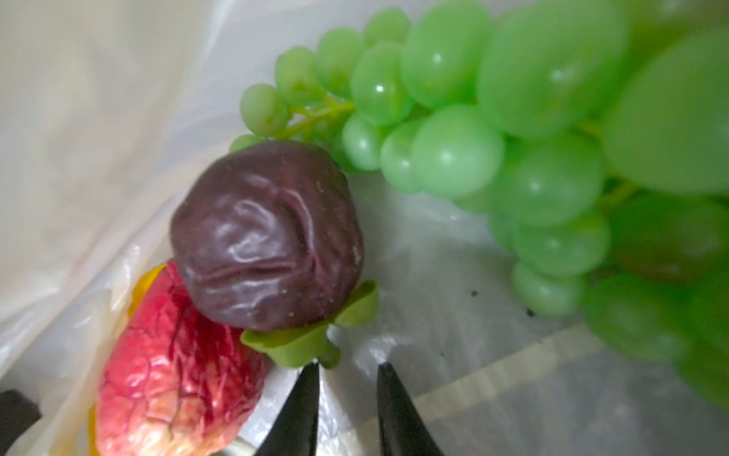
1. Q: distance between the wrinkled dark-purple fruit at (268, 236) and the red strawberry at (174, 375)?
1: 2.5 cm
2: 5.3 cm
2
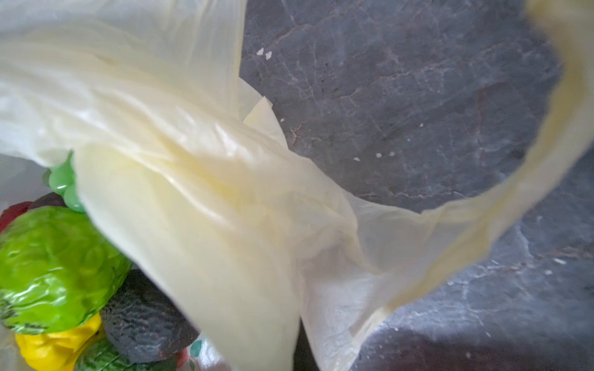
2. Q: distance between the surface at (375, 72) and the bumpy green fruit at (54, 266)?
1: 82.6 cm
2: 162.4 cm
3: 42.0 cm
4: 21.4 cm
4
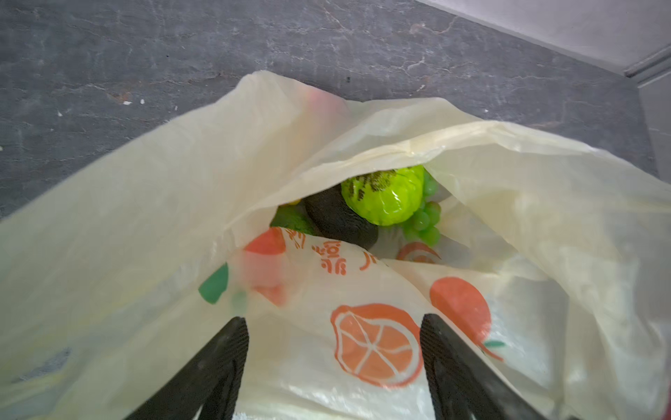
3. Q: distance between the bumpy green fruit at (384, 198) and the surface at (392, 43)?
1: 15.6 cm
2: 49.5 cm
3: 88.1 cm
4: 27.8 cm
4
